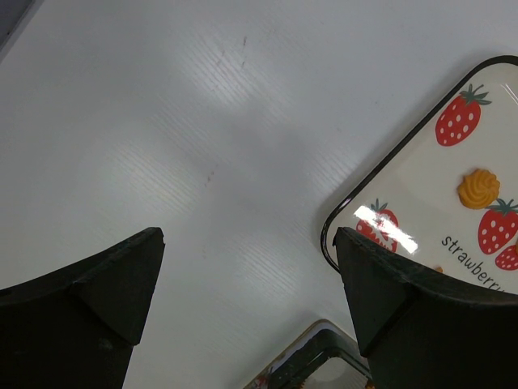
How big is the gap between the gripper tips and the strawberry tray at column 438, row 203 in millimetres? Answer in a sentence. It measures 268 mm.
